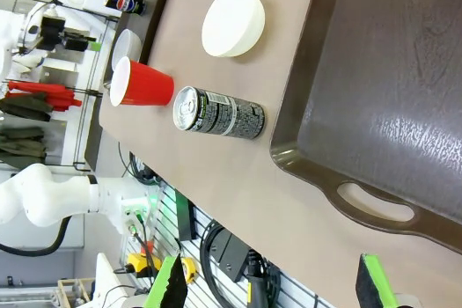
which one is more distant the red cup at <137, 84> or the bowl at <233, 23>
The red cup.
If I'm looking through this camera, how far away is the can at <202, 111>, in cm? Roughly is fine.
Roughly 35 cm.
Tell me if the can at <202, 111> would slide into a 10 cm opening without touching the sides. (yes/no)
Yes.
